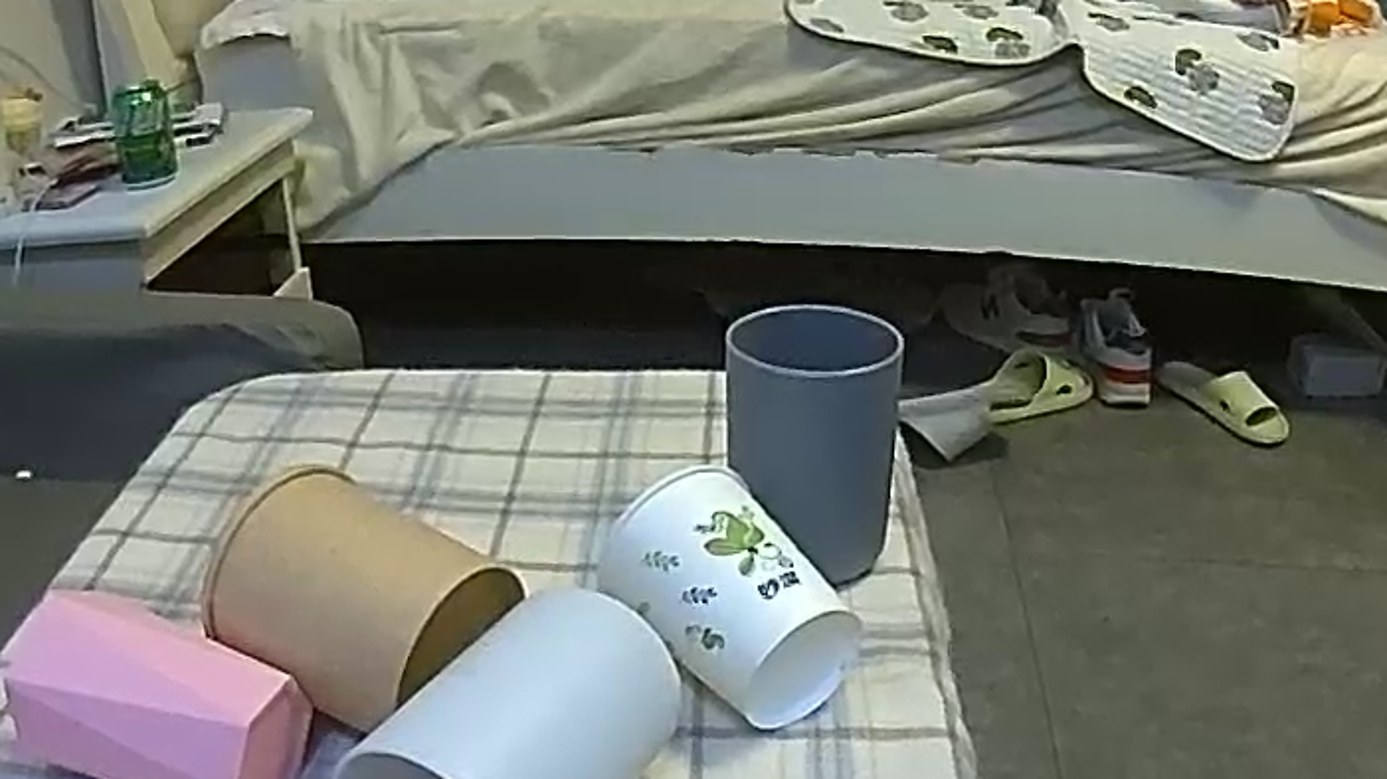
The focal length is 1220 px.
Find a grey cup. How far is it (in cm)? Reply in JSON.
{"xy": [812, 432], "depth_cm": 46.0}
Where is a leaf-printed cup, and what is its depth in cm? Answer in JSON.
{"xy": [733, 594], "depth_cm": 41.7}
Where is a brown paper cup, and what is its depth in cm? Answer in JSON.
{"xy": [363, 613], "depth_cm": 39.5}
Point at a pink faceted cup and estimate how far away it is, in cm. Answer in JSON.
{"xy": [159, 708], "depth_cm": 38.2}
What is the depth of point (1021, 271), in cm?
183.4
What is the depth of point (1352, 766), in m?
1.07
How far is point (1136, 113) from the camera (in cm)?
142.9
